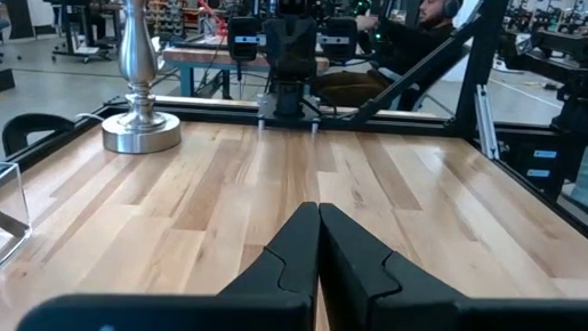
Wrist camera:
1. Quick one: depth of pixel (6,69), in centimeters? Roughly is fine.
Looks like 375cm.
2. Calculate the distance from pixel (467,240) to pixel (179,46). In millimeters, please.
I get 1711mm.
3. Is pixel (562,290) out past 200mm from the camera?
Yes.
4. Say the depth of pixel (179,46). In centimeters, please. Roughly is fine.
Around 180cm.
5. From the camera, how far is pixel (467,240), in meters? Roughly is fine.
Its depth is about 0.42m.
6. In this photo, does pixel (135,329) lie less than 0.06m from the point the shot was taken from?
Yes.
